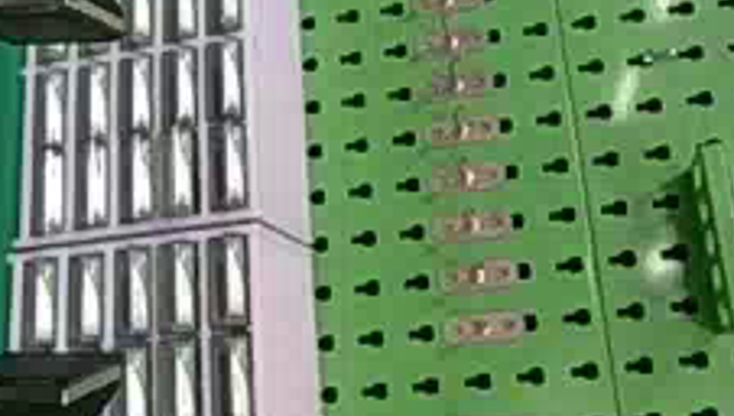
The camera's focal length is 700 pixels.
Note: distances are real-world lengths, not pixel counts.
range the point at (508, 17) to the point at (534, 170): 170 millimeters
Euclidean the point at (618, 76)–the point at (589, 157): 91 millimeters
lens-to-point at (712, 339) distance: 621 millimeters
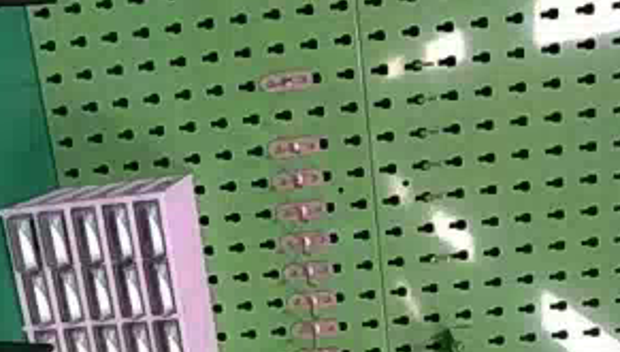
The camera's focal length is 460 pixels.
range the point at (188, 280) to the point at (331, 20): 427 millimeters
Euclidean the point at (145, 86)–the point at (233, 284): 343 millimeters
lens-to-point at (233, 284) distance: 744 millimeters
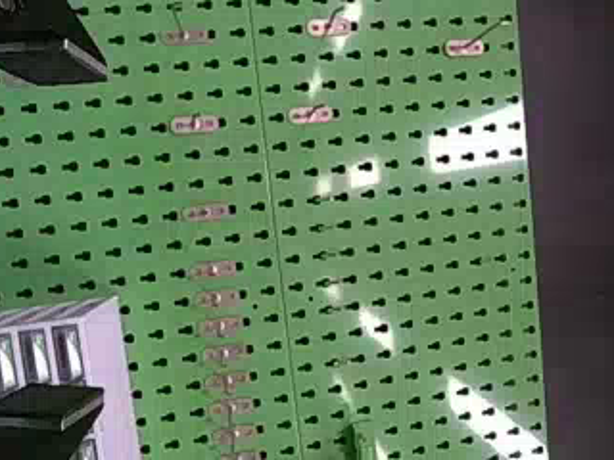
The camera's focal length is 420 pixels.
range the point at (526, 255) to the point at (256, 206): 537 millimeters
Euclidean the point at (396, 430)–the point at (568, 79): 1755 millimeters
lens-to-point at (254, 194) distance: 722 millimeters
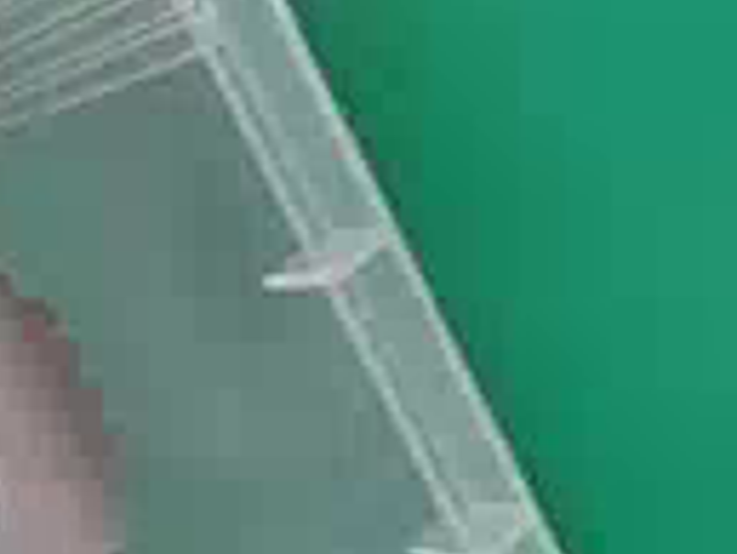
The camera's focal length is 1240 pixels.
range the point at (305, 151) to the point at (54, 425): 70 millimeters
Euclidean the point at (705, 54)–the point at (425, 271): 142 millimeters
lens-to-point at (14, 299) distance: 199 millimeters
